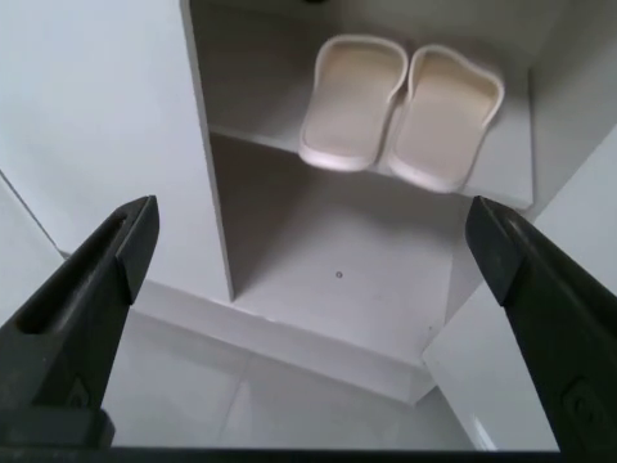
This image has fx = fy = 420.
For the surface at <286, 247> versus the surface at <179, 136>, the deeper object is the surface at <286, 247>.
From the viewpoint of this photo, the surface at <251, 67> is forty-seven centimetres away.
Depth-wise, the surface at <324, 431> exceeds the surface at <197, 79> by thirty-two centimetres.
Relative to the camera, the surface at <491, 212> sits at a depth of twelve centimetres.
